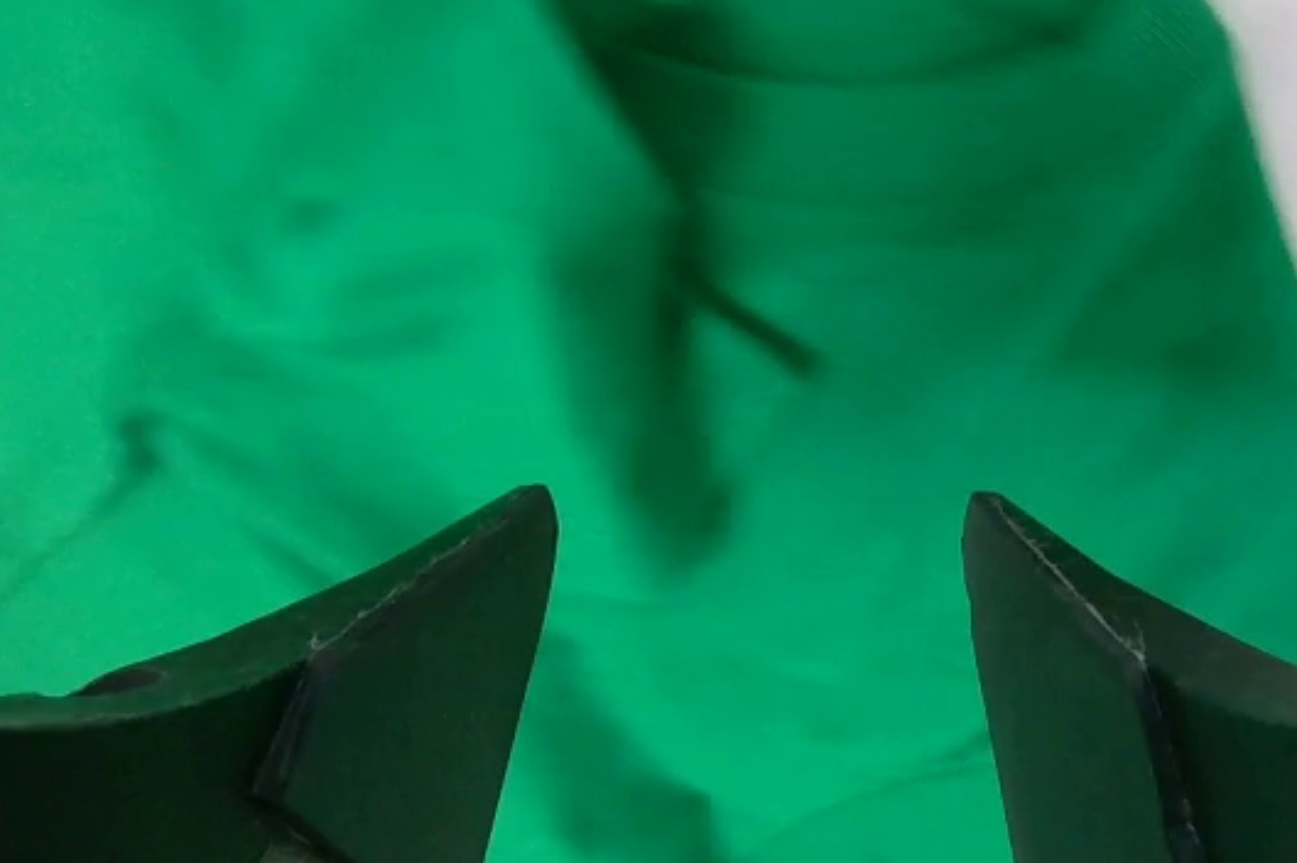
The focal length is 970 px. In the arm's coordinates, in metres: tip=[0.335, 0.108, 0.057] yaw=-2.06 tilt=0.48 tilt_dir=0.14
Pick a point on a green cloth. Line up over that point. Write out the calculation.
Green cloth: at (766, 182)
Where the gripper would land: (826, 394)
Offset right in the picture: about -0.011 m
Offset up in the picture: about 0.040 m
Picture right, in the arm's axes = (cos(yaw), sin(yaw)) = (cos(-2.06), sin(-2.06)) = (-0.470, -0.883)
Picture up, in the arm's axes = (-sin(yaw), cos(yaw)) = (0.883, -0.470)
Move = offset right * picture right + offset up * picture up = -0.011 * (-0.470, -0.883) + 0.040 * (0.883, -0.470) = (0.040, -0.009) m
New position = tip + move = (0.335, 0.108) + (0.040, -0.009) = (0.375, 0.099) m
Distance to move = sqrt(0.040^2 + (-0.009)^2) = 0.041 m
Already lined up (within 0.02 m)? 0.041 >= 0.02, so no
